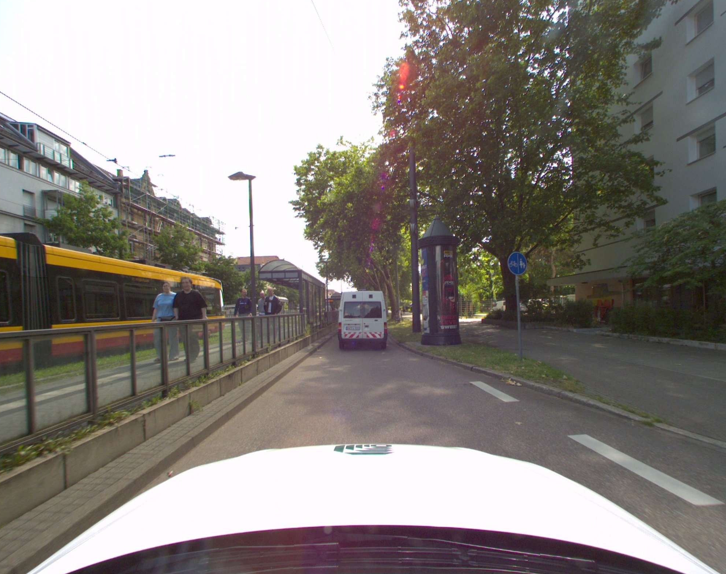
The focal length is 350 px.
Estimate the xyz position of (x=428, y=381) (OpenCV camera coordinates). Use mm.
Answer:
(1371, 1964, 7312)

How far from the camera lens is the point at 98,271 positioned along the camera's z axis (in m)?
11.1

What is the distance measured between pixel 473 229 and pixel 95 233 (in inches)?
1238

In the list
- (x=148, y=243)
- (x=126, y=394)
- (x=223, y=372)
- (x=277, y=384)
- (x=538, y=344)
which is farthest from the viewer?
(x=148, y=243)

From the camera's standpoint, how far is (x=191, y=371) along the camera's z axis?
16.7ft

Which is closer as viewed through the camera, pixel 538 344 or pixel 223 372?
pixel 223 372

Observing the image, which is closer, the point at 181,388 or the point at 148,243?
the point at 181,388

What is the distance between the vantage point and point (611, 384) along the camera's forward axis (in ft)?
21.4

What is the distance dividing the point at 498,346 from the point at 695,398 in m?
7.47

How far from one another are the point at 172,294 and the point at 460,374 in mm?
6687

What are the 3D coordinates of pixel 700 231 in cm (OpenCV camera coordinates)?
(909, -144, 979)

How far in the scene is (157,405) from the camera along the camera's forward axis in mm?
4028

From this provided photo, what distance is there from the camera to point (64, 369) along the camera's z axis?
347 inches

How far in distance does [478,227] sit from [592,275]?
1003 cm

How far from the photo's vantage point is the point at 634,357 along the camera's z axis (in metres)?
9.02

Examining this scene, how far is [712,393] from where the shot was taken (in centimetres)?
555

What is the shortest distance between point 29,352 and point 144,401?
1673mm

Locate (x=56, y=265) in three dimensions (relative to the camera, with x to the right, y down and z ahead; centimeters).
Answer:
(-831, -57, 955)

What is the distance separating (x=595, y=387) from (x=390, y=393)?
3731 millimetres

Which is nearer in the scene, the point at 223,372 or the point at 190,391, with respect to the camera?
the point at 190,391

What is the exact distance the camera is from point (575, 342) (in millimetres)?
12696

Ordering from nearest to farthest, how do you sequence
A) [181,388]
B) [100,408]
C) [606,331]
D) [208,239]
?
[100,408] < [181,388] < [606,331] < [208,239]

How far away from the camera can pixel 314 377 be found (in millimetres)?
8048
